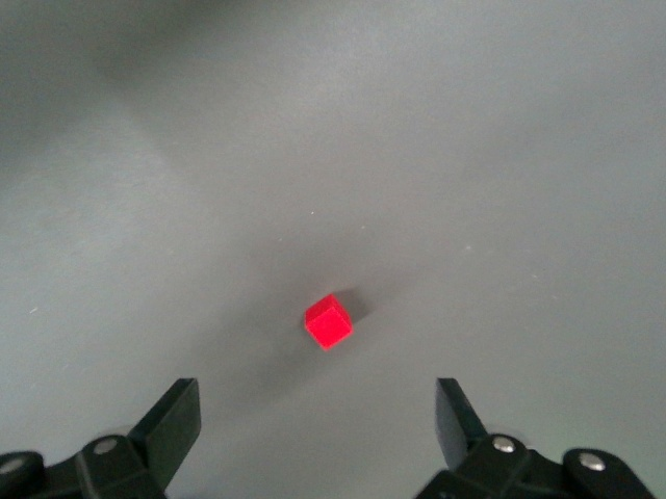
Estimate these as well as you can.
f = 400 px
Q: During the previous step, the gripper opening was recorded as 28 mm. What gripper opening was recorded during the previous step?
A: The recorded gripper opening was 28 mm.
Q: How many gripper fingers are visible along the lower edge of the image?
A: Two gripper fingers are visible.
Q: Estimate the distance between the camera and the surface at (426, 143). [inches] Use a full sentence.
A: The distance between the camera and the surface at (426, 143) comes out to 15.6in.
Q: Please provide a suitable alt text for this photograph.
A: A small red cube rests on a plain grey surface in front of two black gripper fingers.
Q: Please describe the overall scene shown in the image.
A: The image shows a smooth grey surface with a few pale specks and soft shadows. A bright red cube lies near the centre, and black gripper parts with metallic fasteners enter from the lower left and lower right corners.
